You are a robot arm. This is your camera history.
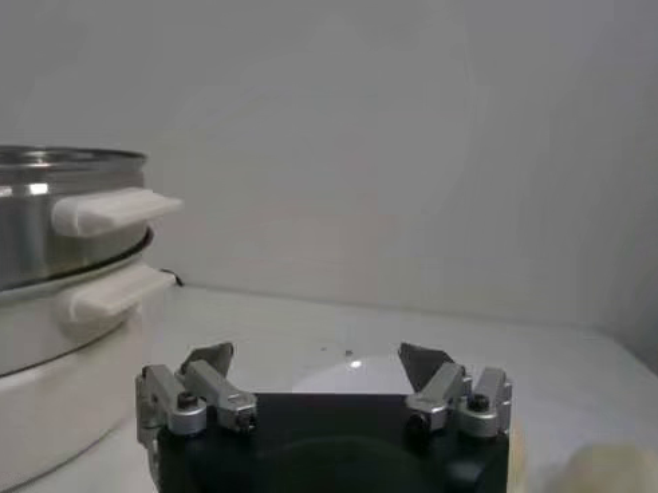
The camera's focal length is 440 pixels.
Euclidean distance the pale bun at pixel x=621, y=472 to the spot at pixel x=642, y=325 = 38.9 cm.
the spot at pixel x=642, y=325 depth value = 60.8 cm.
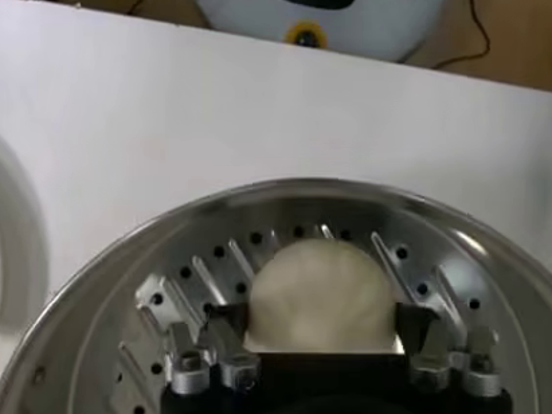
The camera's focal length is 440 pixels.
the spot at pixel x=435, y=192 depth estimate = 40.0 cm.
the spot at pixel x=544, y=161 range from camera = 39.7 cm.
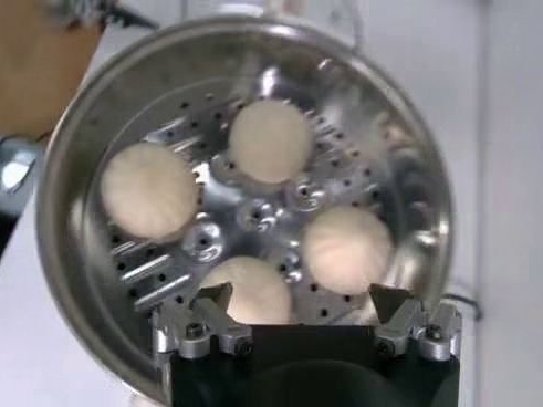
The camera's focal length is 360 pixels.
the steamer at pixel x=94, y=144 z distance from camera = 29.4 cm.
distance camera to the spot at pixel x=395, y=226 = 33.2 cm.
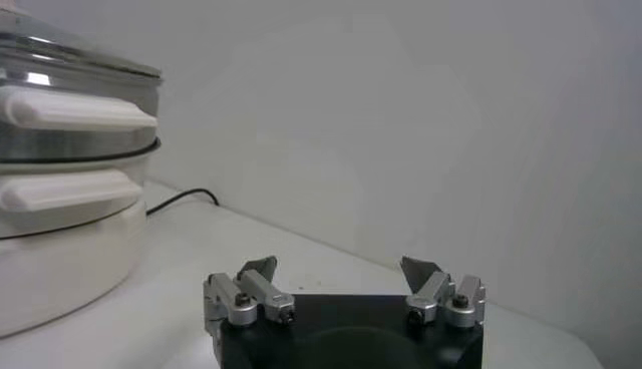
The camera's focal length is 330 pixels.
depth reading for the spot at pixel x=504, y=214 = 46.7 cm.
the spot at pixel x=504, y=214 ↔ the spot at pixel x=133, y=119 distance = 46.6 cm.
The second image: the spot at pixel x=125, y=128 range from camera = 40.2 cm.
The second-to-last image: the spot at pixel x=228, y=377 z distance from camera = 13.0 cm.
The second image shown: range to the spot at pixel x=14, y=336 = 21.0 cm.
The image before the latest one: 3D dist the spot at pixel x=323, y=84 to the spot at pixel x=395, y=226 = 15.0 cm.
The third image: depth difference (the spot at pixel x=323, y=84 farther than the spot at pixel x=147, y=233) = 6.0 cm.
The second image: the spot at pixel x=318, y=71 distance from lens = 39.8 cm.
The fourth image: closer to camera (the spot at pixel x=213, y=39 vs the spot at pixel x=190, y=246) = The spot at pixel x=190, y=246.
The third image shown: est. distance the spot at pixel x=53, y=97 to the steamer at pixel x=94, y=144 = 118.1 cm.
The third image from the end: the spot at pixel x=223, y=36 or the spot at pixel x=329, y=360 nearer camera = The spot at pixel x=329, y=360.
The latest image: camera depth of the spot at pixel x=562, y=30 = 41.1 cm.
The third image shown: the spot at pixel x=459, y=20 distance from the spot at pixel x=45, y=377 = 81.6 cm.
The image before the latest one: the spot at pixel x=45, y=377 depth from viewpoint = 39.3 cm.
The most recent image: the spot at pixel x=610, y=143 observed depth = 41.1 cm.
